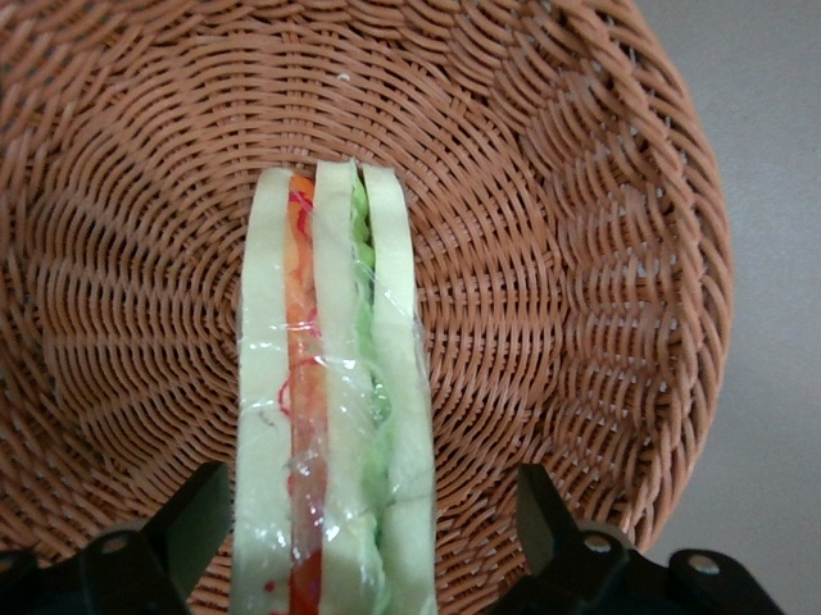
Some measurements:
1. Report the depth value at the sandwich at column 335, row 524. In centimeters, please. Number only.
11.4
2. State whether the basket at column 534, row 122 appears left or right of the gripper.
right
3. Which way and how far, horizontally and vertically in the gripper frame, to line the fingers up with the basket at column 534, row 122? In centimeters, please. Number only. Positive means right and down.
[5.4, -11.6]
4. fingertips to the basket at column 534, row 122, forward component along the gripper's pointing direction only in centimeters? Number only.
2.7
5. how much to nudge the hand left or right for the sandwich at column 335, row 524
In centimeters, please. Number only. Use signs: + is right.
-0.6
